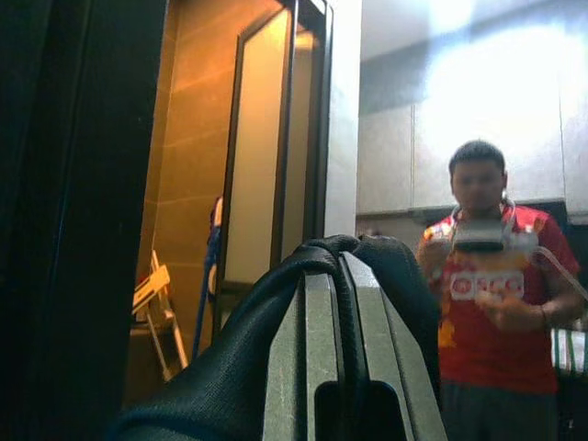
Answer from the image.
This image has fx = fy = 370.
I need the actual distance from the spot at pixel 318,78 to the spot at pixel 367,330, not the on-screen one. 127.2cm
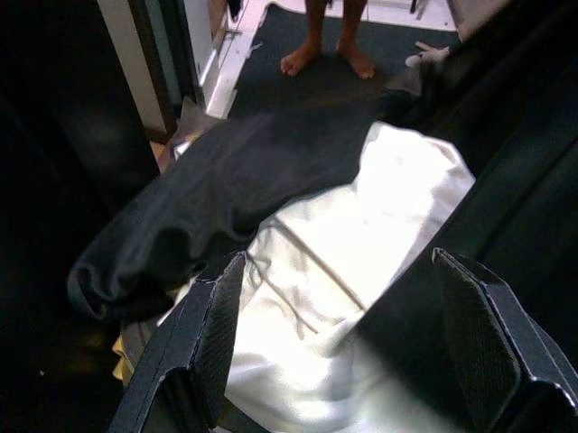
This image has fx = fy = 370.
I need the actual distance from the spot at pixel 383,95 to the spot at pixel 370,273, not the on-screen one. 14.9cm
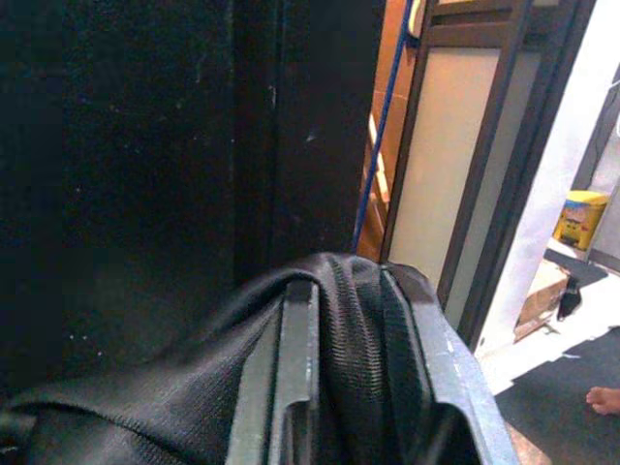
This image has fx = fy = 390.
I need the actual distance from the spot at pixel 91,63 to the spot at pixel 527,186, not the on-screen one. 93.5cm
